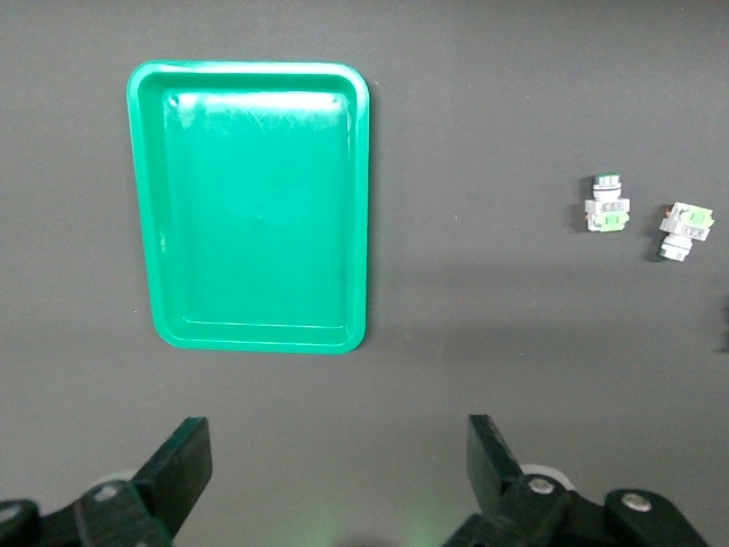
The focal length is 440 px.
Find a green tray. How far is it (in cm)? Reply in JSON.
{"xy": [361, 205], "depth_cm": 49.4}
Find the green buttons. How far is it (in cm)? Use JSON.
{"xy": [604, 205], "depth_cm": 48.1}
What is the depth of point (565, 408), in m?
0.582
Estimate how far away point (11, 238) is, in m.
0.554
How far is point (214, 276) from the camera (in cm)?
55.3
